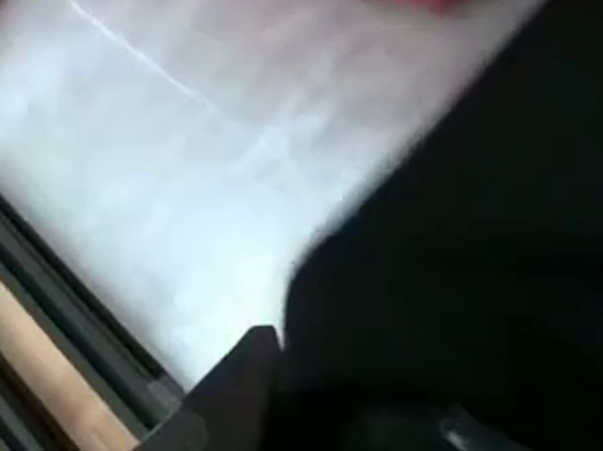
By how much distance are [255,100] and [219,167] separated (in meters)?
0.03

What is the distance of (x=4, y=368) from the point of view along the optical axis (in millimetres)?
286

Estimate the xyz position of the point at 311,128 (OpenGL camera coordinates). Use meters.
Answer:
(0.003, 0.039, -0.260)

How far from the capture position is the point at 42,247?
0.29 metres

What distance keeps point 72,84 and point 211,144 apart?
0.08 m

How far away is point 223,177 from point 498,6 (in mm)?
122

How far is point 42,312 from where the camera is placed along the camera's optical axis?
277 mm

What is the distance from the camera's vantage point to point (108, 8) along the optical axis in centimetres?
30.0

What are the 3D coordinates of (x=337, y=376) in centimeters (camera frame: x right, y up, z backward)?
(0.4, -2.0, -8.5)

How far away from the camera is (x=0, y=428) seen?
0.27 metres

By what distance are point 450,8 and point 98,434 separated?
22.3cm

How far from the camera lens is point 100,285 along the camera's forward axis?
278mm

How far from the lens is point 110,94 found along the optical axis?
0.29 meters

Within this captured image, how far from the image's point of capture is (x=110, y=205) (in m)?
0.28

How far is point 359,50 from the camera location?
0.26 meters

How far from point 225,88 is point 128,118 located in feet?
0.16

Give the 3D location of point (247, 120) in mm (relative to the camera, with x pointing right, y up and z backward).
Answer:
(-23, 44, -269)

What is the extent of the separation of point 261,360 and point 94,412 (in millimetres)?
207
